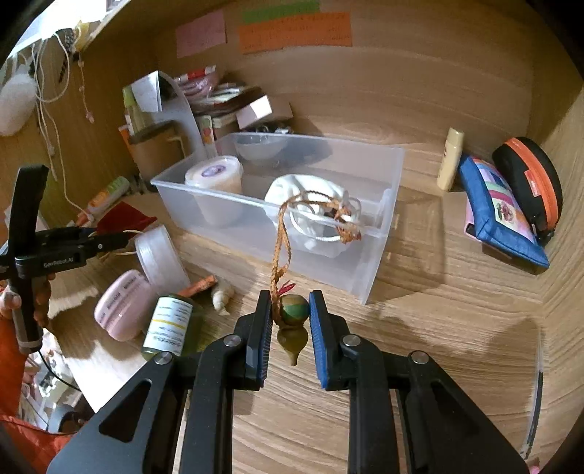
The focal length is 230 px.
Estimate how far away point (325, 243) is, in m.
0.157
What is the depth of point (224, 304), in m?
0.179
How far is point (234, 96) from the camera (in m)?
0.306
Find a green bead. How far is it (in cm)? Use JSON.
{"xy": [295, 311], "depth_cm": 11.0}
